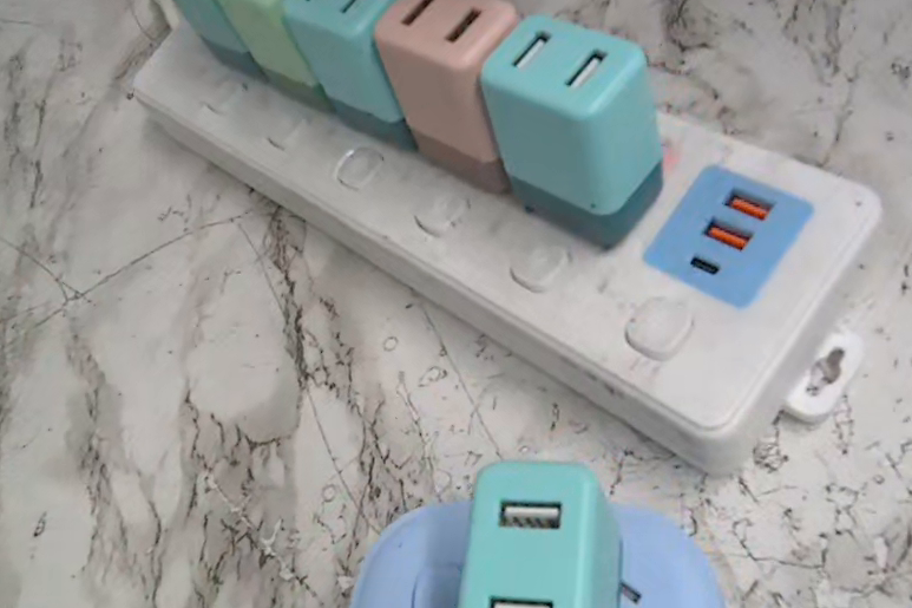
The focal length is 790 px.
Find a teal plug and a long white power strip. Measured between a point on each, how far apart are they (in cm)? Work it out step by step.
Teal plug: pixel (561, 80), depth ≈ 19.3 cm
Long white power strip: pixel (694, 365), depth ≈ 20.1 cm
Offset in the image plane ≈ 7.3 cm
Depth offset = 20.1 - 19.3 = 0.8 cm
Distance = √(offset in the image plane² + depth offset²) = √(7.3² + 0.8²) = 7.3 cm
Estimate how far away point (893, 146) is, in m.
0.239
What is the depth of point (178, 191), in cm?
33.6
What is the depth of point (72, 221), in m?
0.352
